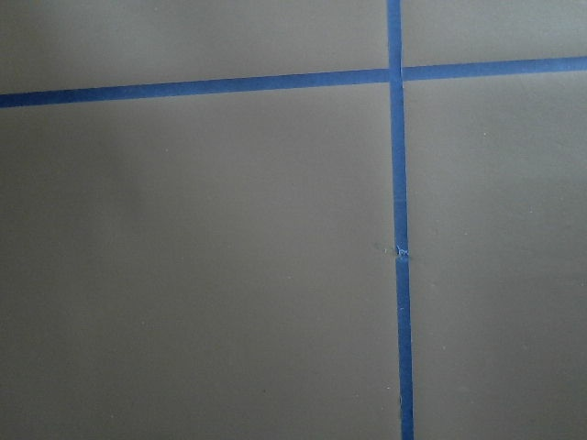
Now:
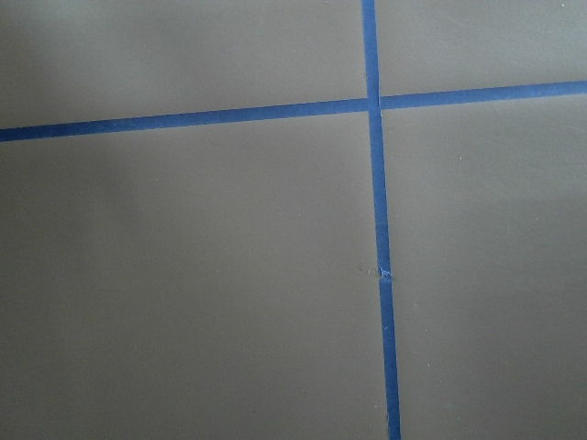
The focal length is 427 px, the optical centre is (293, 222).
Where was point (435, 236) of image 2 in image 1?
[455, 214]
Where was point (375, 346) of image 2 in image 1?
[390, 326]
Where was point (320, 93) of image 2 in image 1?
[340, 63]
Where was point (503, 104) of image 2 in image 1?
[531, 77]
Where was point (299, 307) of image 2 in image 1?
[312, 285]
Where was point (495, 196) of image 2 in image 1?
[519, 174]
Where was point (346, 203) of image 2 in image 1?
[363, 178]
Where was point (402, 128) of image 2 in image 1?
[424, 101]
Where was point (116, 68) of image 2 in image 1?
[125, 31]
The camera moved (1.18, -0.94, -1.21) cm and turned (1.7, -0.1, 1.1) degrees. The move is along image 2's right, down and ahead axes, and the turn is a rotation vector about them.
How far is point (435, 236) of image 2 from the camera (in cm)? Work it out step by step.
Match in image 1: (455, 214)
Lens distortion: small
Corrected for the turn = (455, 214) rotated by (-1.7, 0.1, -1.1) degrees = (456, 224)
Shift in x = 456 - 435 = 21 px
Pixels from centre = 456 - 293 = 163 px
Depth = (focal length * move right - pixels from centre * move ahead) / shift = (427 * 1.18 - 163 * (-1.21)) / 21 = (503.86 - (-197.23)) / 21 = 701.09 / 21 = 33.4 cm
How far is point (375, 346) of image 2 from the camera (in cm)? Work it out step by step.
Match in image 1: (390, 326)
Lens distortion: small
Corrected for the turn = (390, 326) rotated by (-1.7, 0.1, -1.1) degrees = (394, 338)
Shift in x = 394 - 375 = 19 px
Pixels from centre = 394 - 293 = 101 px
Depth = (focal length * move right - pixels from centre * move ahead) / shift = (427 * 1.18 - 101 * (-1.21)) / 19 = (503.86 - (-122.21)) / 19 = 626.07 / 19 = 33.0 cm
